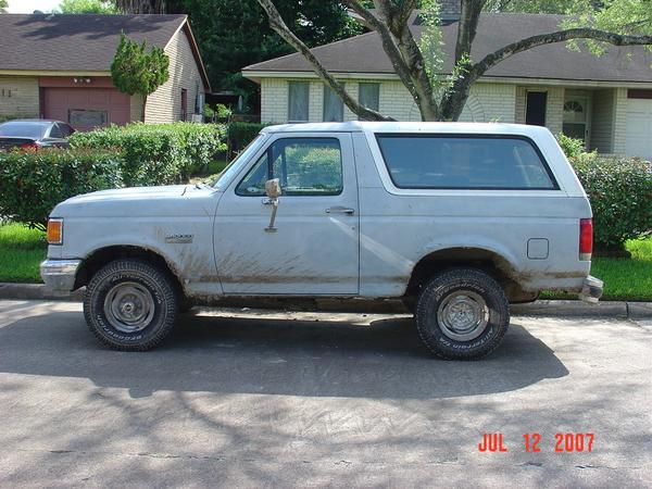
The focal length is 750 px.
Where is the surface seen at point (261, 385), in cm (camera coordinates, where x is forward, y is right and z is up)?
(575, -50, -108)

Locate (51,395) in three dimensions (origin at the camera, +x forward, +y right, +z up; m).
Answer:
(5.44, -1.99, -1.09)

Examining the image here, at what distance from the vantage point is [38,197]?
10352 mm

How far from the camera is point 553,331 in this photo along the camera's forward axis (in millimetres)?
7625

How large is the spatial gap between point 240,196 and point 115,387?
1.88m

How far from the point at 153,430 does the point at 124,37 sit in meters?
19.5

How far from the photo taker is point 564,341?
7.22 meters

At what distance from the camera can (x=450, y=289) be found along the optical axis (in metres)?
6.39

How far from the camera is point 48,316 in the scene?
789 centimetres

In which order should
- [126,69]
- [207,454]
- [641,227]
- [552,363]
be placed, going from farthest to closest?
[126,69], [641,227], [552,363], [207,454]

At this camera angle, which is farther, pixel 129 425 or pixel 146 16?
pixel 146 16

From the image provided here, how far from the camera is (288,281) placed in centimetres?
644

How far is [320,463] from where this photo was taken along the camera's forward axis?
14.3 ft

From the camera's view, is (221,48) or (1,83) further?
(221,48)

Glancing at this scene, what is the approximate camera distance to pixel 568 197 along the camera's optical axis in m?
6.35

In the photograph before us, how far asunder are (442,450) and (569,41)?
1588 centimetres

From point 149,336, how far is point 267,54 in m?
26.6

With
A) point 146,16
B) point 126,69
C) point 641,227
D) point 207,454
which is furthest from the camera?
point 146,16

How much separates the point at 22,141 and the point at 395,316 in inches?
519

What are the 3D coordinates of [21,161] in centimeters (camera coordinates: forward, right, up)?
(1030, -419, 114)

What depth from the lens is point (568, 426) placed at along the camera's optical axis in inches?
195

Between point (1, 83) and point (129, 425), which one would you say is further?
point (1, 83)

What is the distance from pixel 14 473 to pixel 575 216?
464 cm
